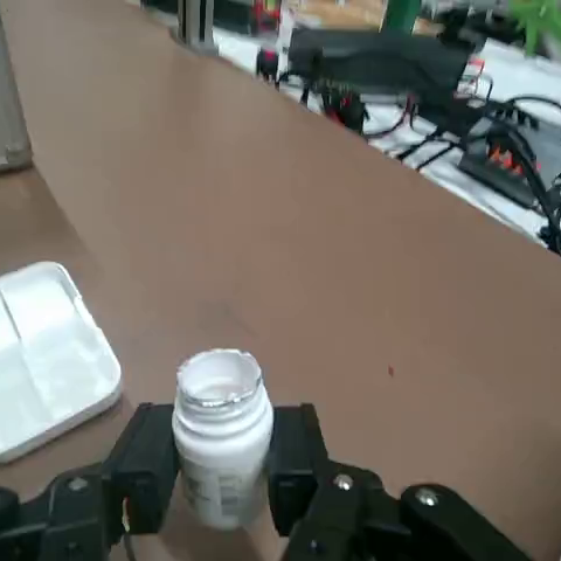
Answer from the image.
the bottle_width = 2.6 cm
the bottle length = 5.4 cm
